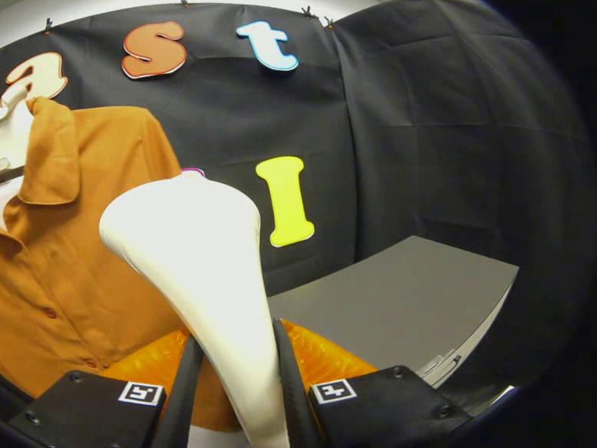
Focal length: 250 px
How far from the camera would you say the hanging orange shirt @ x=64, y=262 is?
Roughly 17.2 cm
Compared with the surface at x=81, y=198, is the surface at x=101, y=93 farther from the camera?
Yes
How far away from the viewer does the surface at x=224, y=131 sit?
Roughly 66.9 cm
